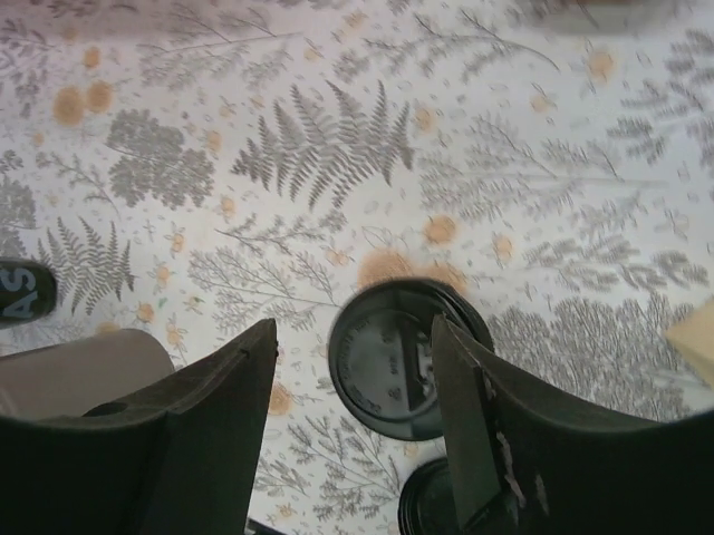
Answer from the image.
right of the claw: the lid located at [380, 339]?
yes
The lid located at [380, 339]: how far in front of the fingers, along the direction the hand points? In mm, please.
40 millimetres
